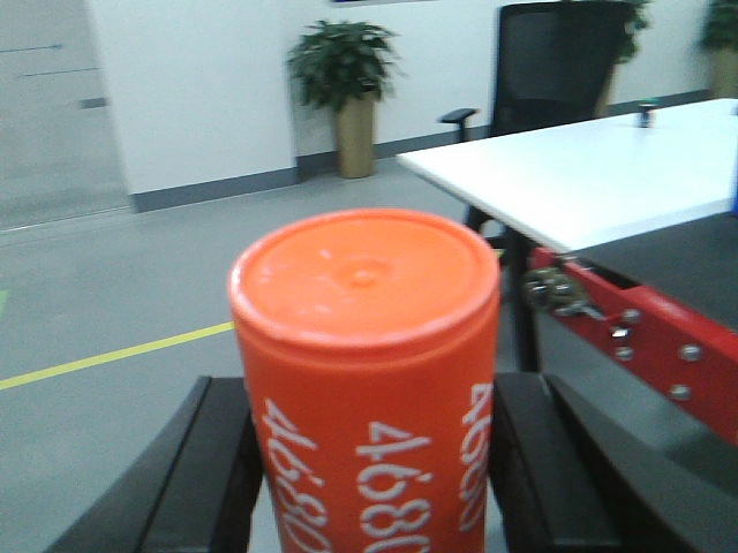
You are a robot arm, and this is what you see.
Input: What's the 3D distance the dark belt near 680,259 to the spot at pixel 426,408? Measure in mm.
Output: 822 millimeters
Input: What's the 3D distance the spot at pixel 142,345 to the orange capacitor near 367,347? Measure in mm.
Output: 2311 millimeters
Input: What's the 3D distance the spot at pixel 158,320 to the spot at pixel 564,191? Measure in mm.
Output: 1808 millimeters
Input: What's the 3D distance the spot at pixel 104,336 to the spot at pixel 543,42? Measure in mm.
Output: 2035 millimeters
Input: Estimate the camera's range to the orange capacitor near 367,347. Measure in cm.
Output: 7.5 centimeters
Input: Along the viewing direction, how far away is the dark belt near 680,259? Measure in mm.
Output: 787 millimeters
